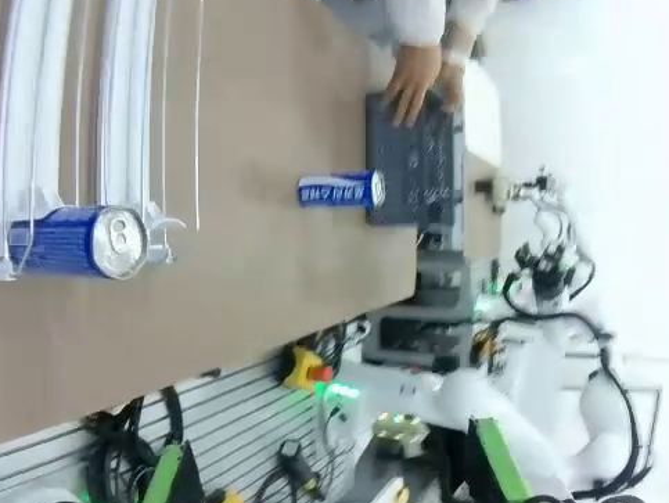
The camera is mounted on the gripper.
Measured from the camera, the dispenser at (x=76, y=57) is 42.5 centimeters away.
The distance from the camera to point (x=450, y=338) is 304.2 centimeters.
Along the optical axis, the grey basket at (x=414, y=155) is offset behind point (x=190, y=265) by 42.5 centimeters.
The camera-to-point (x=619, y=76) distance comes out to 320.1 centimeters.
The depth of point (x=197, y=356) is 60.2 centimeters.
